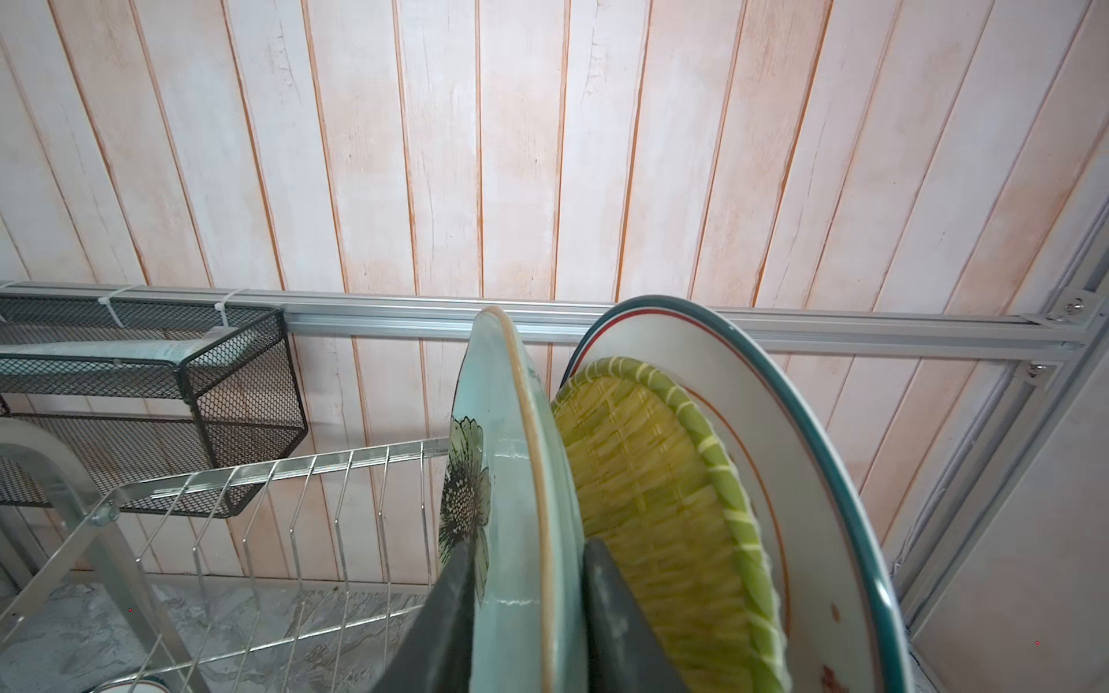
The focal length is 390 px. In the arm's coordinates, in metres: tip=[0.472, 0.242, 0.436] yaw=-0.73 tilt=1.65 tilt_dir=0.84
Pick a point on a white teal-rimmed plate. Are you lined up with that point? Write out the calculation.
White teal-rimmed plate: at (798, 480)
Spot straight below the gripper: (523, 561)
Gap right in the image ≈ 0.071 m
Gap up in the image ≈ 0.010 m
Image right, in the arm's axes = (cos(yaw), sin(yaw)) = (cos(-0.73), sin(-0.73)) = (0.745, -0.667)
Image up, in the arm's axes = (-sin(yaw), cos(yaw)) = (0.667, 0.745)
Move = gap right × image right + gap up × image up = 0.071 × (0.745, -0.667) + 0.010 × (0.667, 0.745) = (0.060, -0.040) m
Target = tip + move = (0.472, 0.242) + (0.060, -0.040) = (0.532, 0.202) m
Length of the move = √(0.060² + (-0.040)²) = 0.072 m
Lined up (within 0.02 m)? 0.072 ≥ 0.02, so no
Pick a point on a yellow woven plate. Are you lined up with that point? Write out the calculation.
Yellow woven plate: at (654, 498)
Spot straight below the gripper: (523, 561)
Gap right in the image ≈ 0.048 m
Gap up in the image ≈ 0.043 m
Image right, in the arm's axes = (cos(yaw), sin(yaw)) = (cos(-0.73), sin(-0.73)) = (0.745, -0.667)
Image up, in the arm's axes = (-sin(yaw), cos(yaw)) = (0.667, 0.745)
Move = gap right × image right + gap up × image up = 0.048 × (0.745, -0.667) + 0.043 × (0.667, 0.745) = (0.064, 0.000) m
Target = tip + move = (0.472, 0.242) + (0.064, 0.000) = (0.536, 0.242) m
Length of the move = √(0.064² + 0.000²) = 0.064 m
Lined up (within 0.02 m)? 0.064 ≥ 0.02, so no
